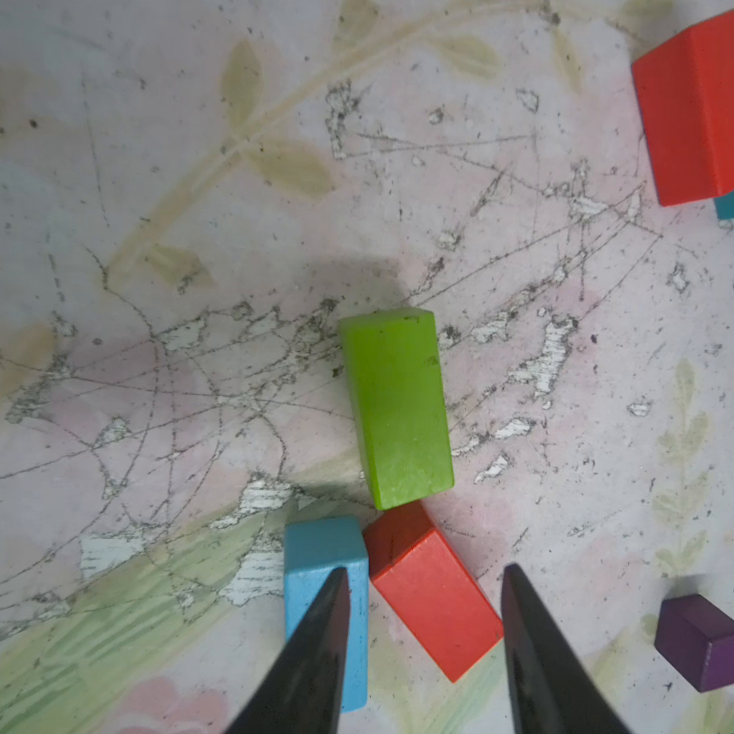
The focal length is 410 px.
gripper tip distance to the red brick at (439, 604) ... 7.0 centimeters
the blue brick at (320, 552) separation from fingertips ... 6.5 centimeters
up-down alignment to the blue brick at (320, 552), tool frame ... 3.5 centimeters down
